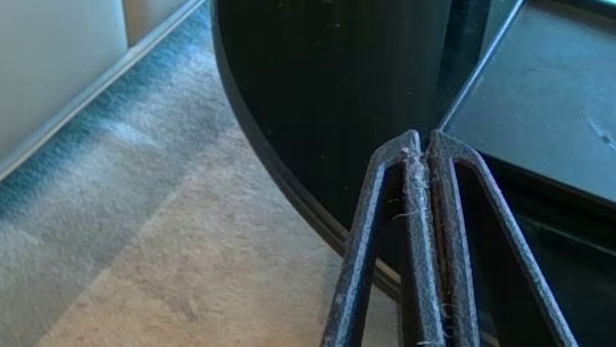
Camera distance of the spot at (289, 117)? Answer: 55.0 centimetres
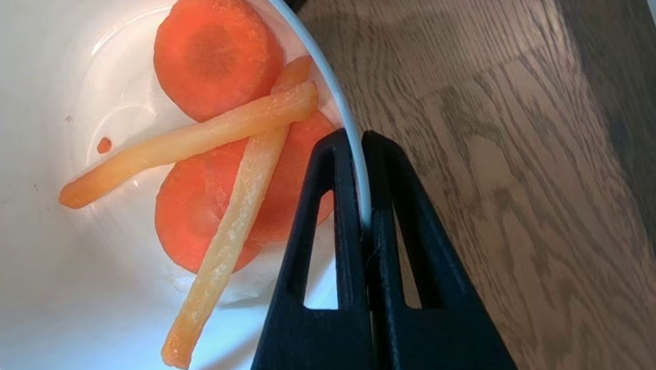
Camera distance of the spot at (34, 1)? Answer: 13.2 centimetres
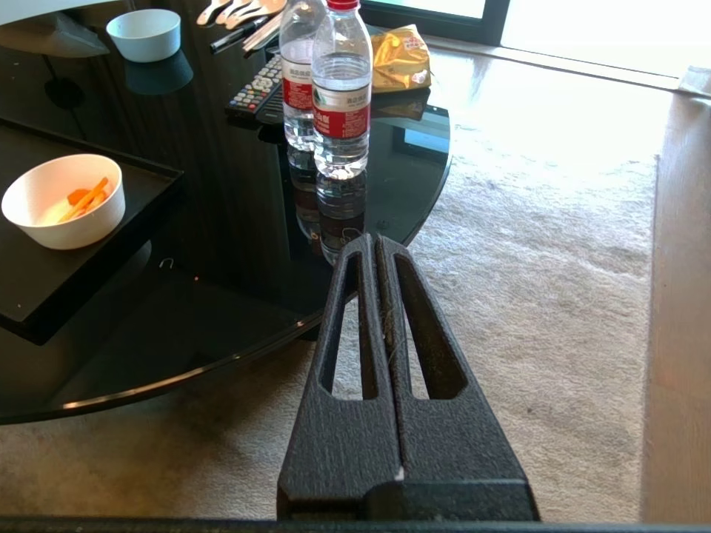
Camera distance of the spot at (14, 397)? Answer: 38.6 centimetres
